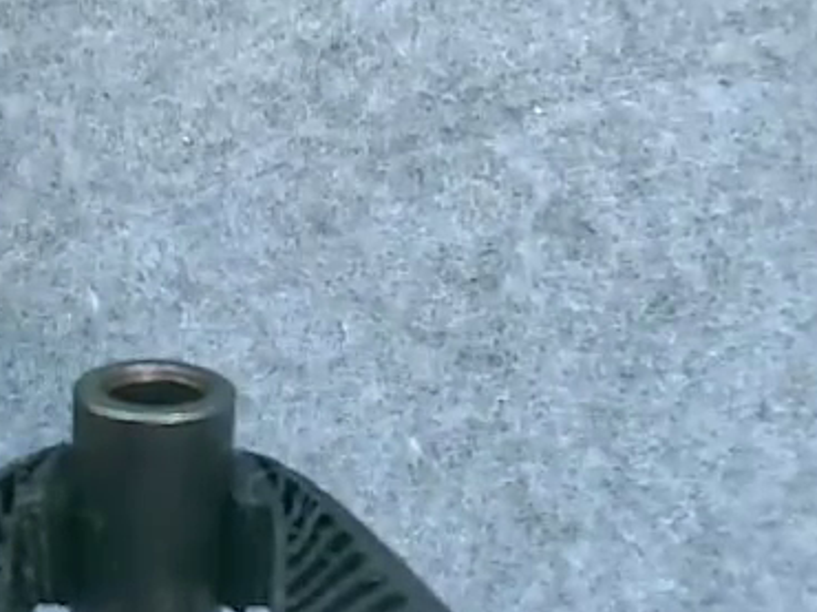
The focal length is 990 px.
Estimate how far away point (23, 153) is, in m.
0.191
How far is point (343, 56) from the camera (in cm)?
18.5
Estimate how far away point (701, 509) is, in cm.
16.3
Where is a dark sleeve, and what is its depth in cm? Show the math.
Location: (153, 427)
Edges: (71, 529), (230, 529)
Size in the image = 230 − 71 = 159 px
Actual size ≈ 1.9 cm
Depth = focal length × actual size ÷ size in the image = 990 × 1.9 ÷ 159 = 11.8 cm
